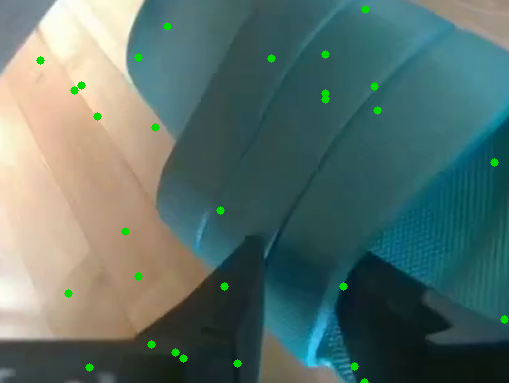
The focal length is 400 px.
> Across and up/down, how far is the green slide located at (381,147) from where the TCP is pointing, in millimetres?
Approximately 19 mm right and 33 mm up.
